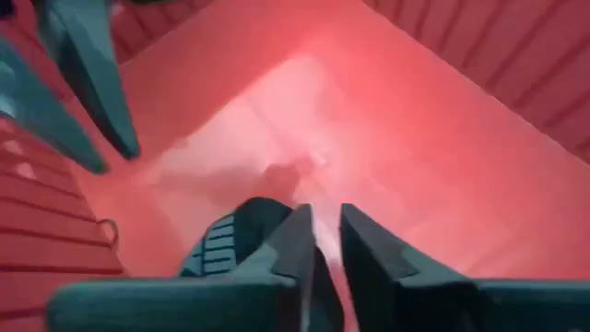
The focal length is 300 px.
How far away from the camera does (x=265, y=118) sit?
0.317 m

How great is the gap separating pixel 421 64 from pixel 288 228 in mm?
306

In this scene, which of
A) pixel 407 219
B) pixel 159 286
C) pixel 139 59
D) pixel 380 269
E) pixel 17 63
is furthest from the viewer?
pixel 139 59

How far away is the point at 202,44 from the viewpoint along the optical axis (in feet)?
1.200

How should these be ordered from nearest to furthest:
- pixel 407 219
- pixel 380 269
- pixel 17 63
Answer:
pixel 380 269, pixel 17 63, pixel 407 219

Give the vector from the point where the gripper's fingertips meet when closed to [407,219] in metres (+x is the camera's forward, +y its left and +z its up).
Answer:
(0.153, -0.088, -0.027)

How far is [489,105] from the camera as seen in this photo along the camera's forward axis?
29.4 cm

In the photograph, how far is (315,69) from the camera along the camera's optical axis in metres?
0.334

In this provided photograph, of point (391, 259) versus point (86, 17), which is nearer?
point (391, 259)

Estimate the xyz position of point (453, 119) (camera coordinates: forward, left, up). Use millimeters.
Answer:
(294, -155, 48)

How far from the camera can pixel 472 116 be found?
29.2 cm

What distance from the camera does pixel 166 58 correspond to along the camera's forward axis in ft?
1.193

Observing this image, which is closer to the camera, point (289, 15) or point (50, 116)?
point (50, 116)

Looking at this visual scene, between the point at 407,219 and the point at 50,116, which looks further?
the point at 407,219

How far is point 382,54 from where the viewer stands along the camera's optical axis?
333 mm

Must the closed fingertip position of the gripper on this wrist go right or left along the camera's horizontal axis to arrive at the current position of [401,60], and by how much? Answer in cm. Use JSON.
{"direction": "right", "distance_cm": 10.5}

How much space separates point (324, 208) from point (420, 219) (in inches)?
3.37

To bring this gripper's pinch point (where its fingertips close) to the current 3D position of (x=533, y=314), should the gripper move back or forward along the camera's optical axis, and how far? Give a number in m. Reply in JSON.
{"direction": "back", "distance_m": 0.075}

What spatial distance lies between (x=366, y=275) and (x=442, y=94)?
0.950 feet

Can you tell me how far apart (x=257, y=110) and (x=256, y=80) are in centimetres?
4.0

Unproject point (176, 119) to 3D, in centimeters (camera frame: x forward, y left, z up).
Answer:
(32.9, 13.4, 5.3)

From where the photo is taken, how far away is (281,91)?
1.074 feet

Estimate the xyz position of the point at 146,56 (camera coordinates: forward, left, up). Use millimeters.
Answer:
(369, 188, 138)

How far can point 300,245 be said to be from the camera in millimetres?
73

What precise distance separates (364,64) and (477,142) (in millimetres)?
141

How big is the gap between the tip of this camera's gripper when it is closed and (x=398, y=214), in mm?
176
